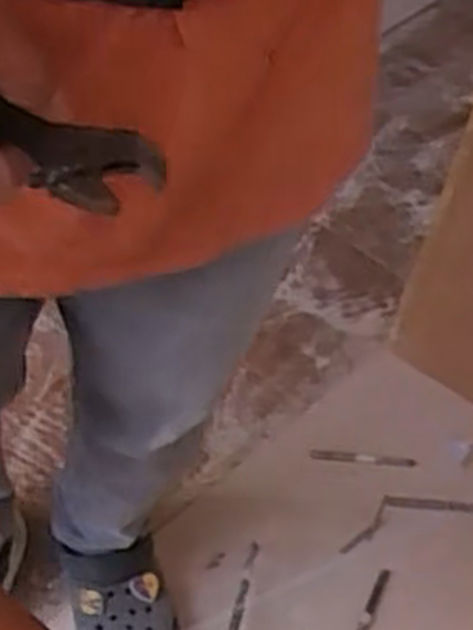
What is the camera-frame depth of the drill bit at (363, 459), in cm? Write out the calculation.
Edges: (309, 455), (418, 463)
Real span across the view ≈ 13.2 cm
Apparent span = √((418 − 309)² + (463 − 455)²) = 109 px
Focal length ≈ 1040 px
Depth = focal length × real span / apparent span = 1040 × 13.2 / 109 = 125.9 cm
